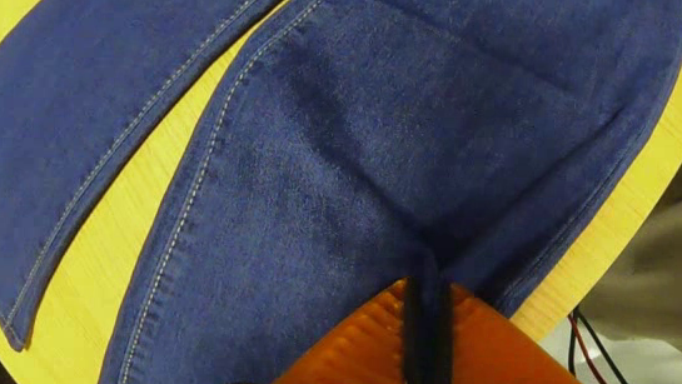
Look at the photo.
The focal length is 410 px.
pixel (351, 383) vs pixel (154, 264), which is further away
Pixel (154, 264)
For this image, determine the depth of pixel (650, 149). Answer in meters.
About 0.133 metres
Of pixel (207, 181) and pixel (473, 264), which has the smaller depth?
Pixel (473, 264)
